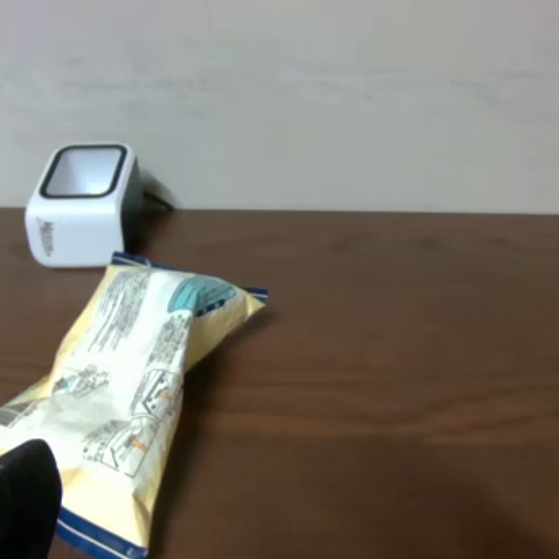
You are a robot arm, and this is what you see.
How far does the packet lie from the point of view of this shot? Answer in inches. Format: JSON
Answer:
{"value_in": 11.1}
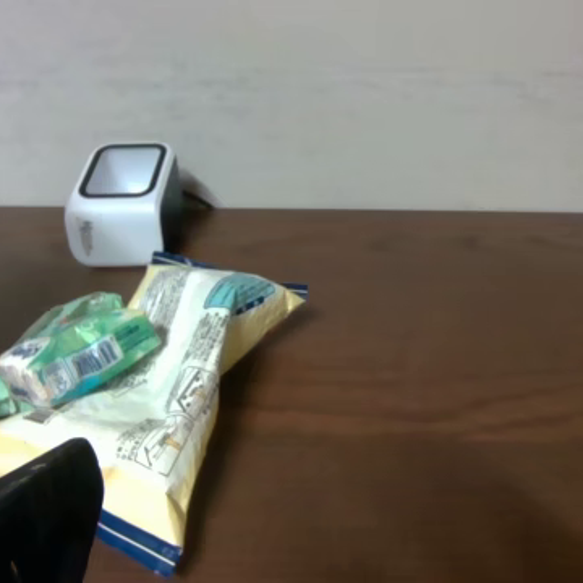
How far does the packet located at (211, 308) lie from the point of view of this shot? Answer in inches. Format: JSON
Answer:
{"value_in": 12.9}
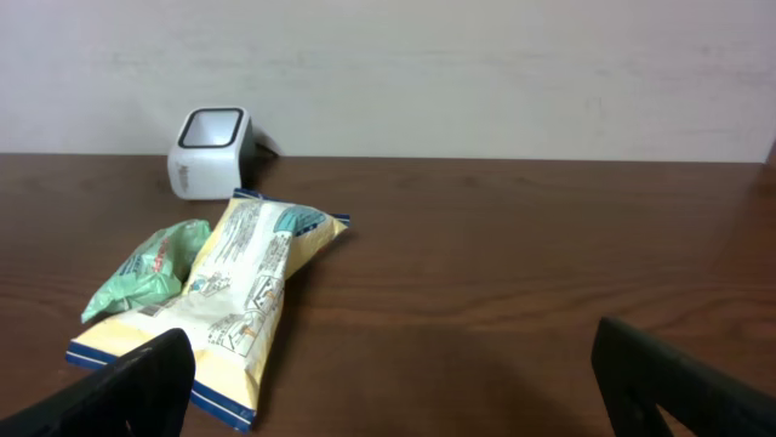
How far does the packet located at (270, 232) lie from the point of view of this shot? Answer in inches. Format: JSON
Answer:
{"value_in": 13.0}
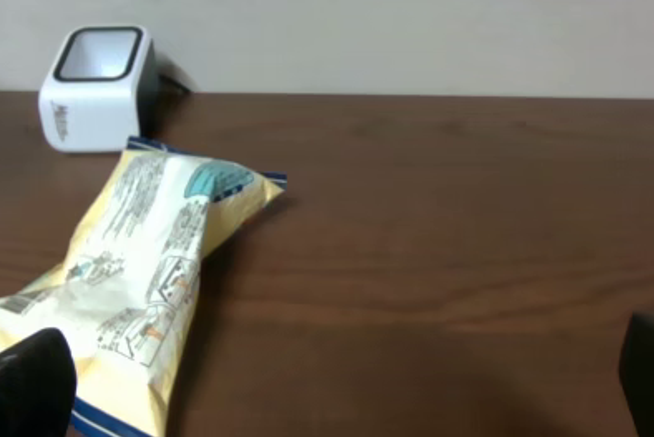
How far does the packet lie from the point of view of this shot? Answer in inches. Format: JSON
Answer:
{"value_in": 11.1}
